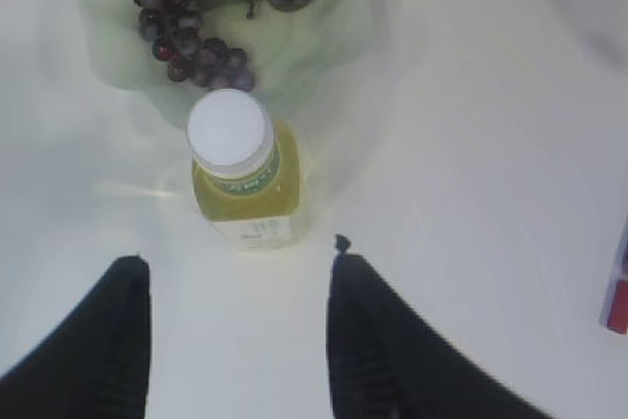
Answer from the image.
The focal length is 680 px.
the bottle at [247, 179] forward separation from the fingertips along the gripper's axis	205 millimetres
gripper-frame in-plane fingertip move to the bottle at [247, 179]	Right: 7 millimetres / down: 73 millimetres
